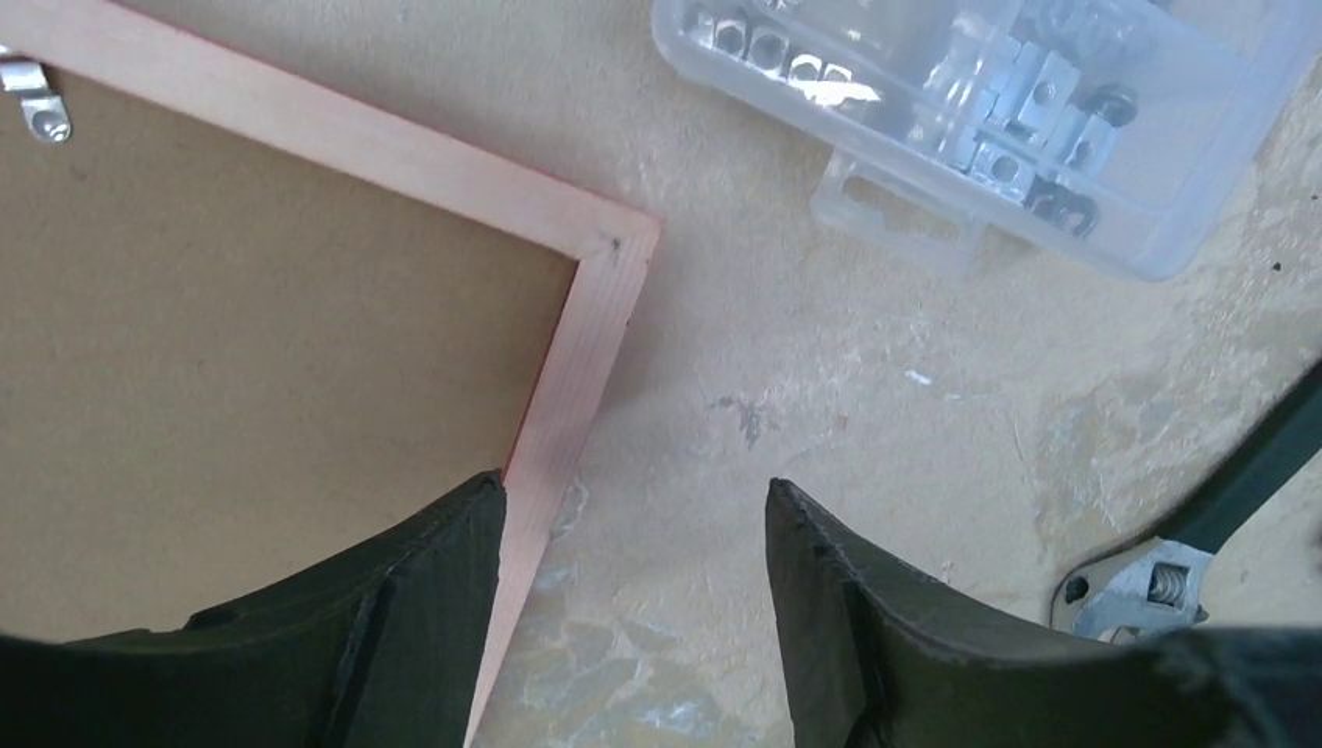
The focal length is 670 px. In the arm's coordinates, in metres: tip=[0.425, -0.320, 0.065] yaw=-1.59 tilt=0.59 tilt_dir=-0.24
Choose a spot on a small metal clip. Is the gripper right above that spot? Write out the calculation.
Small metal clip: at (39, 116)
Spot straight below the gripper: (618, 424)
Offset right in the picture ≈ -0.126 m
Offset up in the picture ≈ 0.078 m
Picture right, in the arm's axes = (cos(yaw), sin(yaw)) = (cos(-1.59), sin(-1.59)) = (-0.019, -1.000)
Picture up, in the arm's axes = (-sin(yaw), cos(yaw)) = (1.000, -0.019)
Move = offset right * picture right + offset up * picture up = -0.126 * (-0.019, -1.000) + 0.078 * (1.000, -0.019) = (0.080, 0.125) m
Goal = tip + move = (0.425, -0.320) + (0.080, 0.125) = (0.505, -0.195) m
Distance to move = sqrt(0.080^2 + 0.125^2) = 0.148 m
Lined up (within 0.02 m)? 0.148 >= 0.02, so no
